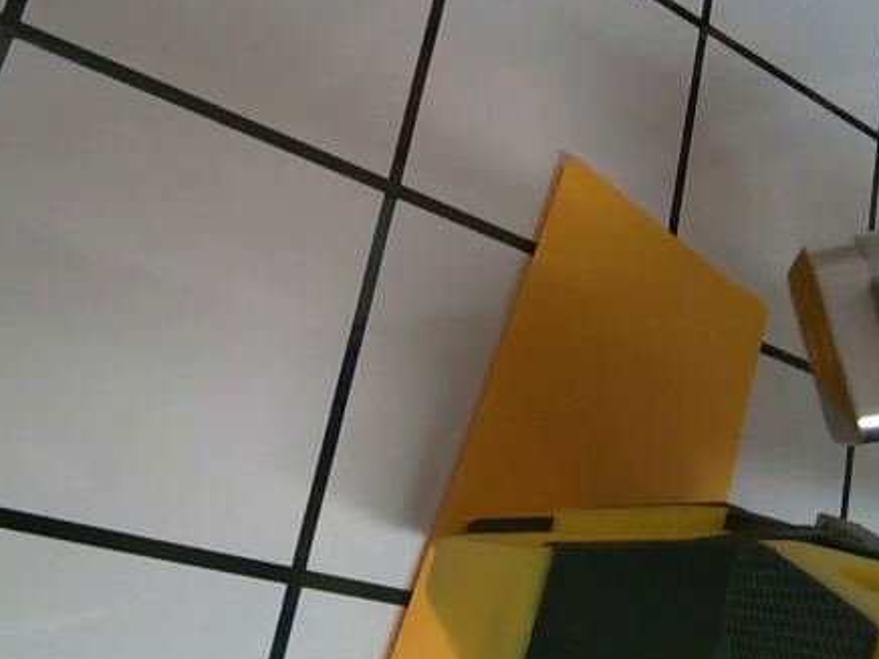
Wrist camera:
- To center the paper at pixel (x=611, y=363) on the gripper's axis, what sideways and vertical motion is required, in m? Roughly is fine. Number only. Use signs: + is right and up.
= 0.08, -0.05
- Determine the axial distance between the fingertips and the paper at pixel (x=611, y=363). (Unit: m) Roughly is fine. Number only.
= 0.13
